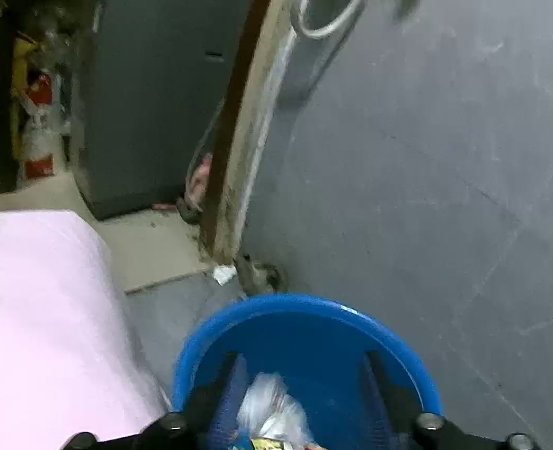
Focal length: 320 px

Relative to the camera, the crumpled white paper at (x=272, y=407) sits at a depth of 44.4 cm.
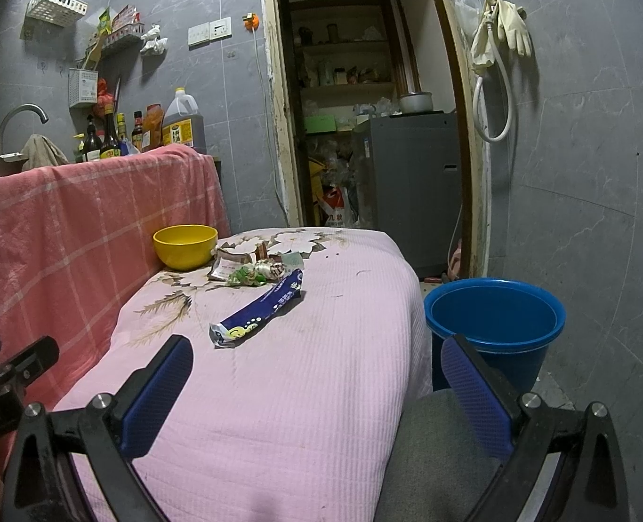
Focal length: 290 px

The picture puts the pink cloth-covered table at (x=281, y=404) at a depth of 21.5 cm.
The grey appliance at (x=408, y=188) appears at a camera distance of 130.5 cm.
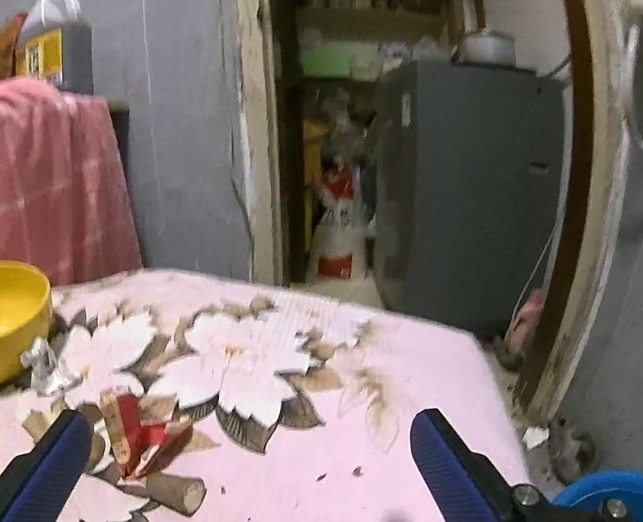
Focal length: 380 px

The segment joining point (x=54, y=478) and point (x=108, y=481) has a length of 13.1 cm.
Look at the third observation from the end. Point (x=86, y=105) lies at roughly 85.6 cm from the camera.
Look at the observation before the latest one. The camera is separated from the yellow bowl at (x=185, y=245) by 49.7 cm.
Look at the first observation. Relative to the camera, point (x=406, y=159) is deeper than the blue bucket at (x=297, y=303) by 23.7 cm.
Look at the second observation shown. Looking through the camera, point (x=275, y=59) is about 81.5 cm away.
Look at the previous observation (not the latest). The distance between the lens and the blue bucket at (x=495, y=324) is 54.2 cm.
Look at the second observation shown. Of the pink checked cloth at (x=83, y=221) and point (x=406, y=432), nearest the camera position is point (x=406, y=432).
